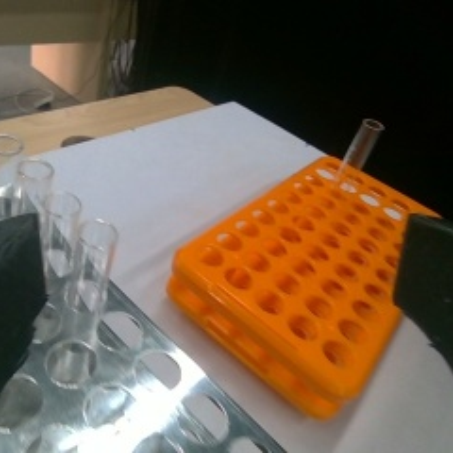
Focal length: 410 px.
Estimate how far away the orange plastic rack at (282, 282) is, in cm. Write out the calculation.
True span ≈ 12.5 cm
Edge pixels: (215, 225), (395, 326)
Span in the image = √((395 - 215)² + (326 - 225)²) = 206 px
Depth = focal length × true span / span in the image = 410 × 12.5 / 206 = 24.9 cm
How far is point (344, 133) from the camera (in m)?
1.104
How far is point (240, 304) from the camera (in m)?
0.229
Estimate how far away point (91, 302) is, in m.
0.173
